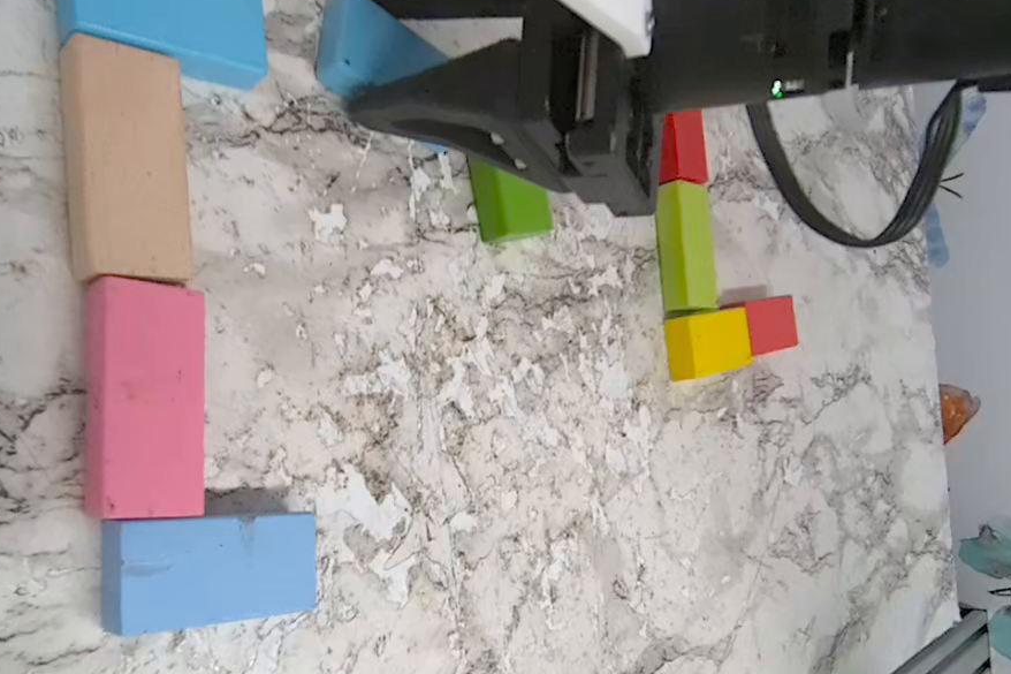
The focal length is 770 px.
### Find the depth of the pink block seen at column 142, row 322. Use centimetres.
21.1 centimetres

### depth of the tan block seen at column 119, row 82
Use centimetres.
21.3 centimetres

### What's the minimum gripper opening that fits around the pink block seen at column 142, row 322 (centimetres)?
3.0 centimetres

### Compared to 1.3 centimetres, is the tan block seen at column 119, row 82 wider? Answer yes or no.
yes

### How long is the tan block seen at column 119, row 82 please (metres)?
0.061 metres

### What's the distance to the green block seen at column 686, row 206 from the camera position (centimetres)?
39.5 centimetres

